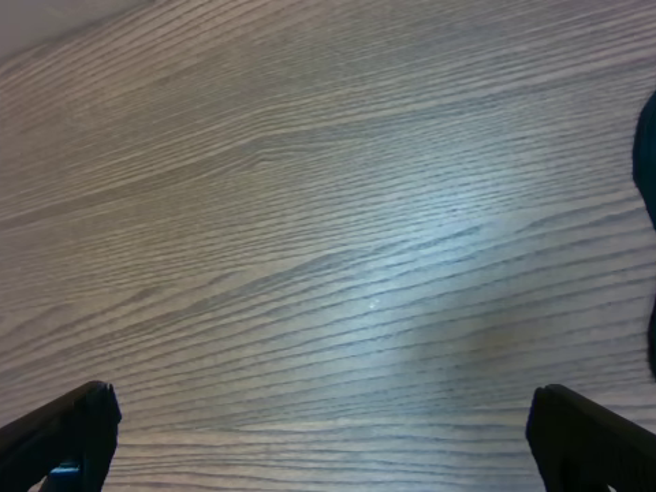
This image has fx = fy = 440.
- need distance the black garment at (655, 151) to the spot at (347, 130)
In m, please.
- I'd say 0.198 meters.
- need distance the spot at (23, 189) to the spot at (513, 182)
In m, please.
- I'd say 0.435 meters.
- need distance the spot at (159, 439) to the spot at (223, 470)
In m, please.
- I'd say 0.062 meters.
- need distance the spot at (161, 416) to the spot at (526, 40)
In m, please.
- I'd say 0.397 meters.
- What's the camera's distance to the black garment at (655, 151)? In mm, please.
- It's roughly 271 millimeters from the lens.
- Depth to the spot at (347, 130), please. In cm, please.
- 33.4 centimeters from the camera.
